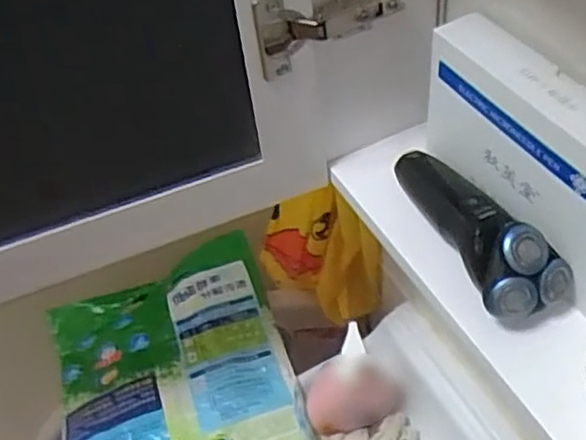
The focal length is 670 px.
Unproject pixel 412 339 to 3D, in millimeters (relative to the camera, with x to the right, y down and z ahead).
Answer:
(136, 135, 762)

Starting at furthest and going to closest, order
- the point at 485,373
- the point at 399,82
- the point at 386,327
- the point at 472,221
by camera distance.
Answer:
the point at 386,327 > the point at 485,373 > the point at 399,82 > the point at 472,221

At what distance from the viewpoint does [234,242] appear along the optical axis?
0.838 m

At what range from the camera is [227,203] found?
50.7cm

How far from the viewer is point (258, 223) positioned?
87.6 cm

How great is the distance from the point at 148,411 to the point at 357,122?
0.396 meters

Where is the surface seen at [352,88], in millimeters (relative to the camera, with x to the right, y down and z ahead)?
(44, -98, 489)

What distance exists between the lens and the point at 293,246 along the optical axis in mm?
834

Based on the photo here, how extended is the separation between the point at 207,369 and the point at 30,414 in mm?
248

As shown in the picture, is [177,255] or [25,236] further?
[177,255]

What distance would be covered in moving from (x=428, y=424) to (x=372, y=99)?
399mm

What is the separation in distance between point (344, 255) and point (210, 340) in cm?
18.8

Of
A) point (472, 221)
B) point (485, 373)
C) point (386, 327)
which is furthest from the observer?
point (386, 327)

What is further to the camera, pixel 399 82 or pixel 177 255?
pixel 177 255

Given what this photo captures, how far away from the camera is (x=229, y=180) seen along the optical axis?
1.611 ft

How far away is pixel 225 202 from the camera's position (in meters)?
0.506

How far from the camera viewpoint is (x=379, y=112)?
0.519 m

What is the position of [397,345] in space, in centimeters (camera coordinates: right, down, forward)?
(12.0, 14.3, 76.9)

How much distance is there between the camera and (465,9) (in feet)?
1.476

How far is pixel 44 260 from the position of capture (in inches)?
18.95

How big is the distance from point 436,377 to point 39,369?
47.6 centimetres

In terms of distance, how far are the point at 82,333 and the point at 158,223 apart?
0.404 metres
